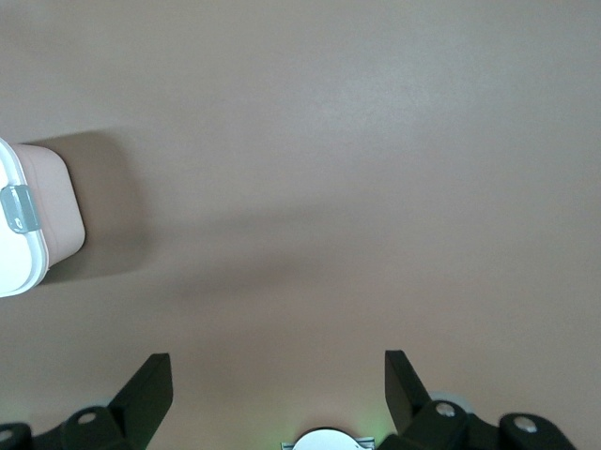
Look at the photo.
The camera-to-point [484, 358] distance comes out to 26.2 inches.
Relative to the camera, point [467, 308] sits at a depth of 25.5 inches.
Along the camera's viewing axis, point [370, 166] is 23.8 inches out.
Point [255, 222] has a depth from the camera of 25.1 inches.
